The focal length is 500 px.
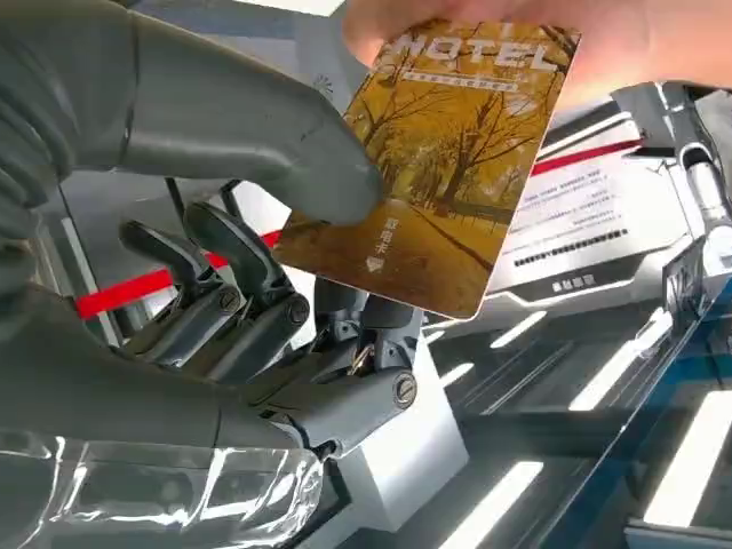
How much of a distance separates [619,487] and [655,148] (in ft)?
6.617

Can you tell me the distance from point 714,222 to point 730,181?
14.7 cm

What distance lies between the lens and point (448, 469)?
3861mm

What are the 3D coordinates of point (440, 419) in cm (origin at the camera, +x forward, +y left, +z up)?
(395.7, -60.4, -116.6)

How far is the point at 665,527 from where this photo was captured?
217.3cm

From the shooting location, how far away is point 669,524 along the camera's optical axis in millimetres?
2220

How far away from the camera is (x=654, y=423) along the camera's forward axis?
3278 millimetres

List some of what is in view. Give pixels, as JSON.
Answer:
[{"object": "card", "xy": [439, 160]}]

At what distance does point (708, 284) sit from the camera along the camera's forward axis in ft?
16.297

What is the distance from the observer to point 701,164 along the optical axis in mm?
1670

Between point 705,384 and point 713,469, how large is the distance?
4.145 feet

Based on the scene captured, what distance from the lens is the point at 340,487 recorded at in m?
3.856

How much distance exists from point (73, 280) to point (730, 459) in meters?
3.922

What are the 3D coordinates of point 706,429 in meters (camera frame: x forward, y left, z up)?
(2.844, -2.010, -0.916)

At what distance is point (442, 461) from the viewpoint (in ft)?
12.609
